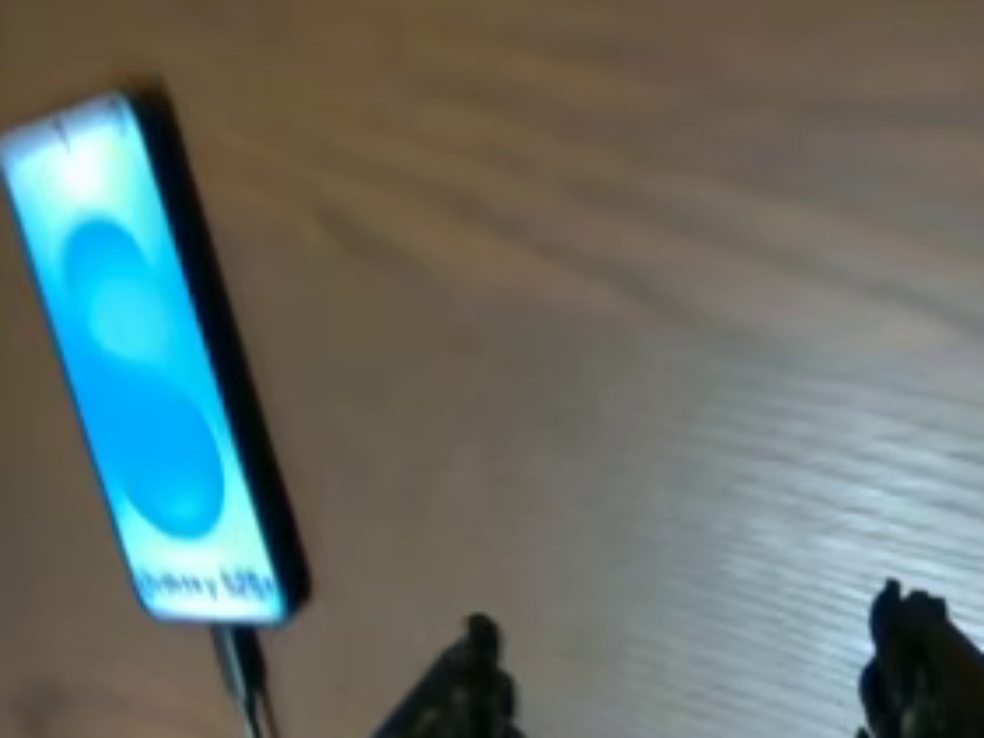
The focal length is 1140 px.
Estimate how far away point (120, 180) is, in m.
0.324
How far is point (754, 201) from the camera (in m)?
0.241
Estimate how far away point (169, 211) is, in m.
0.321
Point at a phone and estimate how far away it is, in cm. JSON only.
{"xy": [92, 162], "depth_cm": 32.9}
